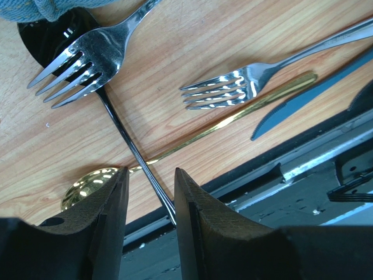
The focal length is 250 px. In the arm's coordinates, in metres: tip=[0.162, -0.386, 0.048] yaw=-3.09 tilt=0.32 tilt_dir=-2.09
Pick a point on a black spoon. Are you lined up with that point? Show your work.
Black spoon: at (127, 139)
Spot straight below the gripper: (141, 135)
Offset right in the image ≈ -0.010 m
Offset up in the image ≈ -0.001 m
Image right, in the arm's axes = (cos(yaw), sin(yaw)) = (cos(-3.09), sin(-3.09)) = (-0.999, -0.052)
Image up, in the arm's axes = (-sin(yaw), cos(yaw)) = (0.052, -0.999)
Move = offset right × image right + offset up × image up = -0.010 × (-0.999, -0.052) + (-0.001) × (0.052, -0.999) = (0.010, 0.002) m
New position = tip + move = (0.162, -0.386) + (0.010, 0.002) = (0.172, -0.384) m
Length of the move = √(0.010² + 0.002²) = 0.010 m
Lined up (within 0.02 m)? 0.010 < 0.02, so yes
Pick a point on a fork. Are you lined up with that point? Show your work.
Fork: at (81, 61)
Spot straight below the gripper: (141, 135)
Offset right in the image ≈ -0.033 m
Offset up in the image ≈ 0.060 m
Image right, in the arm's axes = (cos(yaw), sin(yaw)) = (cos(-3.09), sin(-3.09)) = (-0.999, -0.052)
Image up, in the arm's axes = (-sin(yaw), cos(yaw)) = (0.052, -0.999)
Move = offset right × image right + offset up × image up = -0.033 × (-0.999, -0.052) + 0.060 × (0.052, -0.999) = (0.036, -0.058) m
New position = tip + move = (0.162, -0.386) + (0.036, -0.058) = (0.198, -0.444) m
Length of the move = √(0.036² + (-0.058)²) = 0.068 m
Lined up (within 0.02 m)? 0.068 ≥ 0.02, so no
